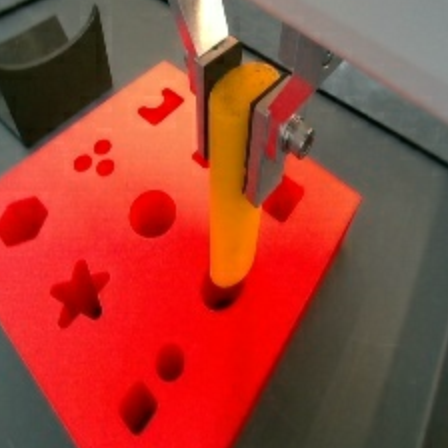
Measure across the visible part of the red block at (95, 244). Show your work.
Real span ≈ 23.2 cm
Opposite edges: (0, 179), (272, 365)
Span in the image = √((272 − 0)² + (365 − 179)²) = 330 px
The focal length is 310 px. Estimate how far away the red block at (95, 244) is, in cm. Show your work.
Distance from the camera = focal length × real span ÷ span in the image = 310 × 23.2 ÷ 330 = 21.8 cm
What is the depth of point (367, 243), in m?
0.294
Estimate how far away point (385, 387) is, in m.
0.231
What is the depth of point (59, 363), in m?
0.182
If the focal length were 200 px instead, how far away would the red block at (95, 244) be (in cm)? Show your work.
Distance from the camera = focal length × real span ÷ span in the image = 200 × 23.2 ÷ 330 = 14.1 cm
